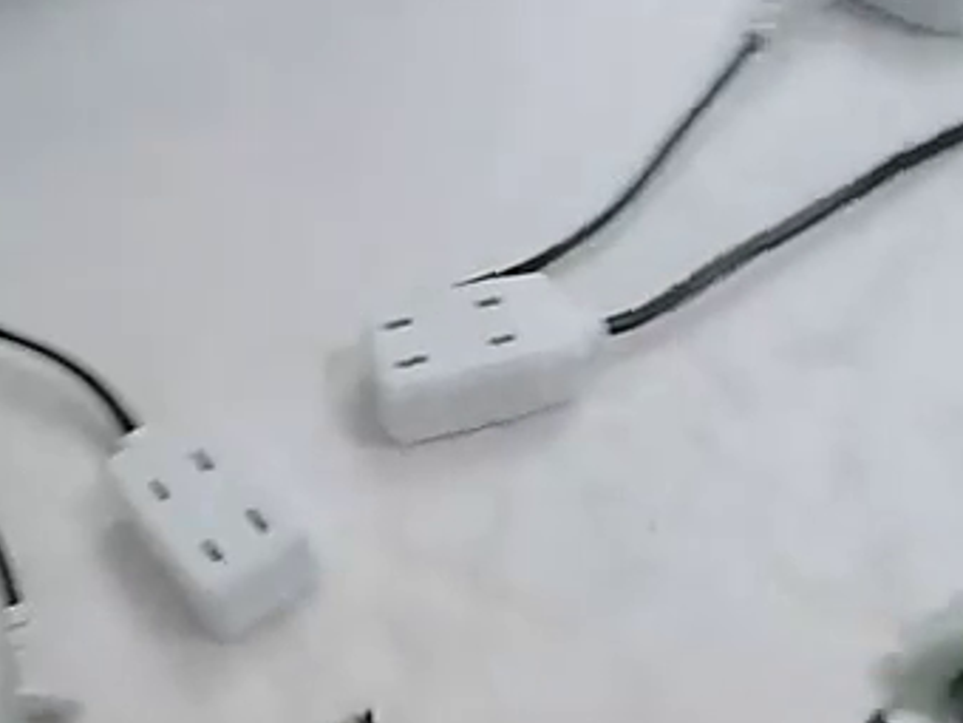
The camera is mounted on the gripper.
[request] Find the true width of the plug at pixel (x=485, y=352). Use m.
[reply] 0.035
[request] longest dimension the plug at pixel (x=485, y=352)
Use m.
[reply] 0.056
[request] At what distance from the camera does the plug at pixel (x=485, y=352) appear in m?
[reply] 0.295
